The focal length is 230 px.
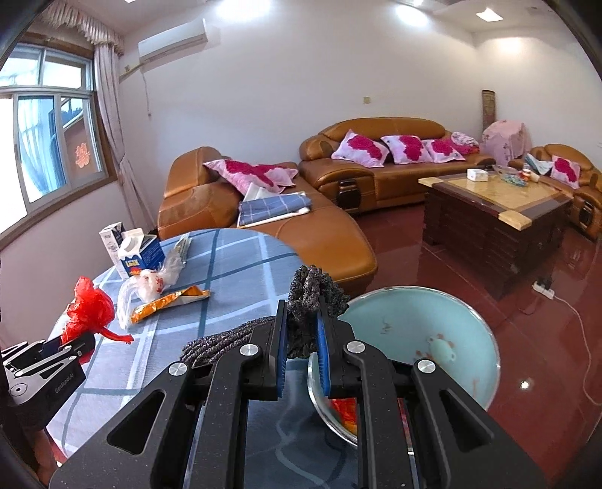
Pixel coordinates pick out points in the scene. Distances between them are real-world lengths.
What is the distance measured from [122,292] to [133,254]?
3.56 inches

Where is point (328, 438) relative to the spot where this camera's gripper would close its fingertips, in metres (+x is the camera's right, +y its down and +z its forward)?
(0.026, 0.129, 0.021)

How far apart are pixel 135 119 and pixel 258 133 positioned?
1.519 metres

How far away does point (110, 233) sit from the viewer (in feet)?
1.194

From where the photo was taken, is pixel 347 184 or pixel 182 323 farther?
pixel 347 184

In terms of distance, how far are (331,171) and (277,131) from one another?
1.059 metres

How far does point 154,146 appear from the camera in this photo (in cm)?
209.1

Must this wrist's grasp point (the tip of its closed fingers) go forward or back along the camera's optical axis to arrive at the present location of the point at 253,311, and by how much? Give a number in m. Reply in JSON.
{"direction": "forward", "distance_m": 0.155}

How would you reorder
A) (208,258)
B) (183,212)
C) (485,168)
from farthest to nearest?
(485,168), (183,212), (208,258)

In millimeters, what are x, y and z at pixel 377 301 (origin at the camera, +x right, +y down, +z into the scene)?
(108, 73, 297)

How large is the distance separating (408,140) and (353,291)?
1984 millimetres

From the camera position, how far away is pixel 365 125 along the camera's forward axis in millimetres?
2213

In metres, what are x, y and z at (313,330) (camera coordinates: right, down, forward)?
(0.008, 0.042, 0.111)

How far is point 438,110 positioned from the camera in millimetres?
2499

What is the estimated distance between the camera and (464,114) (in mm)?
2576

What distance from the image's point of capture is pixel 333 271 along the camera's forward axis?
828 millimetres

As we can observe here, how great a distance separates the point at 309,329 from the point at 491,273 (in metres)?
1.254

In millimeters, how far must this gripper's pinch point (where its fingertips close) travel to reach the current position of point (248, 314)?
173

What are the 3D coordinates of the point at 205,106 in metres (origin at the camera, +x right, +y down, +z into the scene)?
(-1.006, -1.539, 2.067)

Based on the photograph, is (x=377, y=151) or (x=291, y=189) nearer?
(x=291, y=189)

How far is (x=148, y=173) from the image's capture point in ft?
7.174

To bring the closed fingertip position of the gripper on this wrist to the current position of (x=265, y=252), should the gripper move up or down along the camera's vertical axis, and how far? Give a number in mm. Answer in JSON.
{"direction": "up", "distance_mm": 28}

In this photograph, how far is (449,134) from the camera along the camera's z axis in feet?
7.470

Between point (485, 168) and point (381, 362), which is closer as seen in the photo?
point (381, 362)

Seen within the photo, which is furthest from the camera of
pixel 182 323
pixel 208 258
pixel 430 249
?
pixel 430 249

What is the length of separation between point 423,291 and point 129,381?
401mm

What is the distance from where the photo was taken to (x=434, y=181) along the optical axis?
123.8cm
